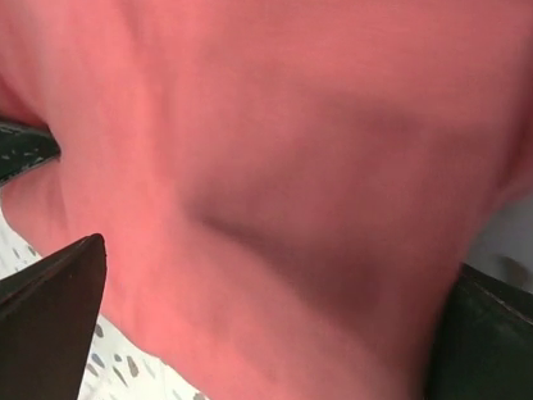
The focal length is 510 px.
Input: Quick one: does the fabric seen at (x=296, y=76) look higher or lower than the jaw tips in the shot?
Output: In the shot, the fabric seen at (x=296, y=76) appears higher than the jaw tips.
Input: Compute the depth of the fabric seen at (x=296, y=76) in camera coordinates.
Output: The camera is 112 millimeters from the fabric seen at (x=296, y=76).
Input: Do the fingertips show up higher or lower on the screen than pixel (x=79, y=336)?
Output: In the image, the fingertips appear higher than pixel (x=79, y=336).
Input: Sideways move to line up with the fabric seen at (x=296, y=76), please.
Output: It comes to 11 millimeters to the right.
